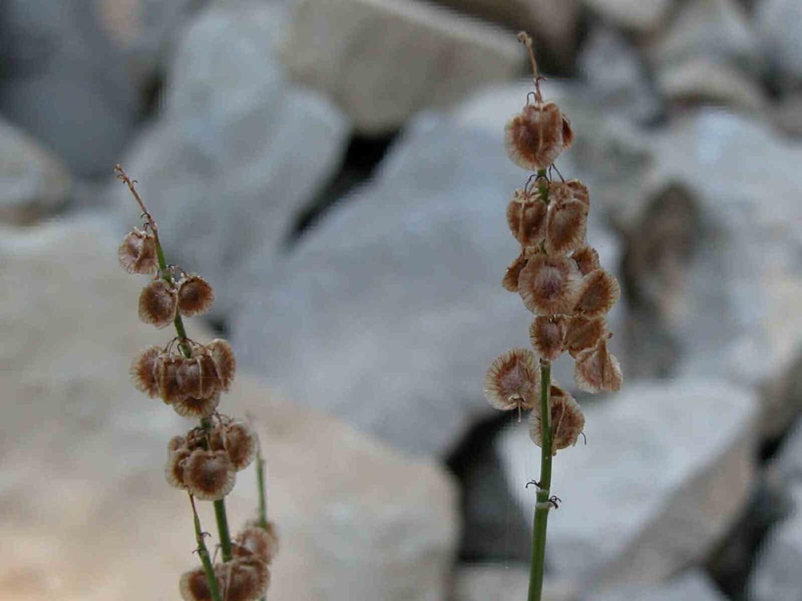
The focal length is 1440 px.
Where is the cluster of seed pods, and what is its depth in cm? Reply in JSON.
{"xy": [551, 282], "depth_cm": 14.8}
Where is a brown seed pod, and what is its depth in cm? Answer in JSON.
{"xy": [559, 420], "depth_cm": 15.8}
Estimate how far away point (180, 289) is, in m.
0.160
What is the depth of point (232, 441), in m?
0.164
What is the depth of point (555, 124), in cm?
14.6
